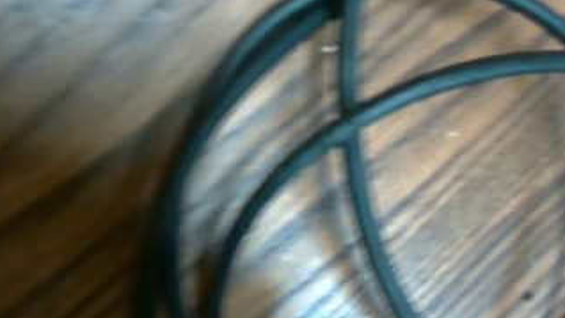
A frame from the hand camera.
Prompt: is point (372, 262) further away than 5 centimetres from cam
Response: Yes

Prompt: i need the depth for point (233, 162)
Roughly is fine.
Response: Approximately 10 centimetres

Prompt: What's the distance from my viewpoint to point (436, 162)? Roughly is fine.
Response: Approximately 12 centimetres

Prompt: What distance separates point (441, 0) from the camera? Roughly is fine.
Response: Approximately 11 centimetres

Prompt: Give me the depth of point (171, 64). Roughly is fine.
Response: Approximately 9 centimetres

